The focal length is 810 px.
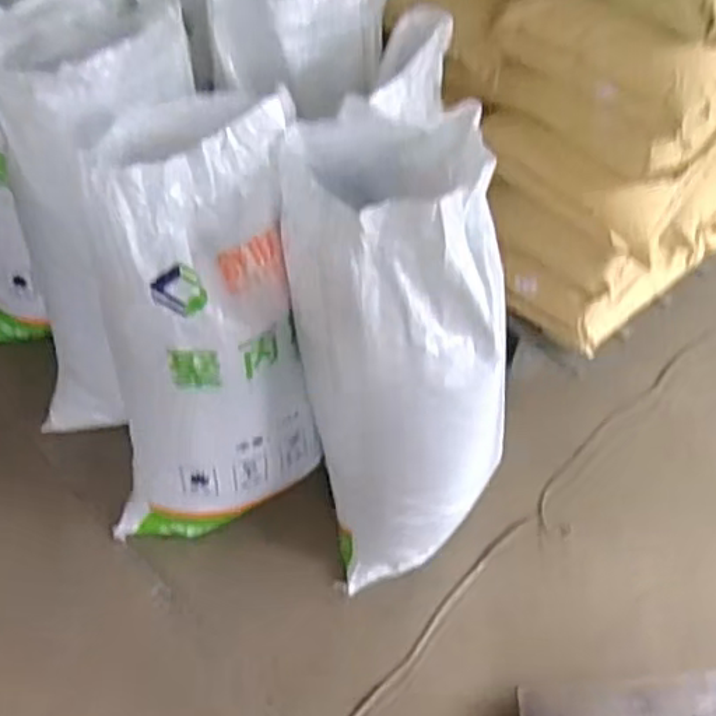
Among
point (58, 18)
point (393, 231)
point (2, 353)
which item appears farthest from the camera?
point (2, 353)

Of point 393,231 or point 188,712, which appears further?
point 188,712

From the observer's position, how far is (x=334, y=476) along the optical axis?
58.35 inches

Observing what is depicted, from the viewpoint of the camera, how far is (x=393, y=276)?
1.14 meters

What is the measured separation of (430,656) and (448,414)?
0.43 m

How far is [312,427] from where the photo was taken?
57.70 inches

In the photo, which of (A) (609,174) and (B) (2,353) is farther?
(B) (2,353)

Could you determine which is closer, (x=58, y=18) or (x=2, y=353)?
(x=58, y=18)

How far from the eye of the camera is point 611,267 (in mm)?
1684

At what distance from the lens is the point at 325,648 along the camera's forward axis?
144.1cm

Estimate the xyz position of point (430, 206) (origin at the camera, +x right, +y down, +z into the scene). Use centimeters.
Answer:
(9.5, -20.0, 106.8)

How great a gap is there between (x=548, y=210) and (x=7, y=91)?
3.358 ft

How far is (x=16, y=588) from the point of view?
1.49 meters

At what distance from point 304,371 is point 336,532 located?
0.36m

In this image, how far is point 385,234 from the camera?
1083 mm

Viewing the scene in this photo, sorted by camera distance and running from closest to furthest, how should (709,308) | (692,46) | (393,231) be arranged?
(393,231), (692,46), (709,308)

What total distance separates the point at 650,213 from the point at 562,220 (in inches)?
7.03

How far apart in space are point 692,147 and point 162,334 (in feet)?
3.22

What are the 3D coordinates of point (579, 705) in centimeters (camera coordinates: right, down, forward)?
(36.5, 57.3, 129.9)

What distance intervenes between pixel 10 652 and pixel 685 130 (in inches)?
59.04

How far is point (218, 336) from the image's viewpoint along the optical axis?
1232 millimetres

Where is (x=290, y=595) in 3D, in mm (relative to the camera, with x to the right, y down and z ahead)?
(-126, 442, 1490)

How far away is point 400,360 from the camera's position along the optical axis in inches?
48.14
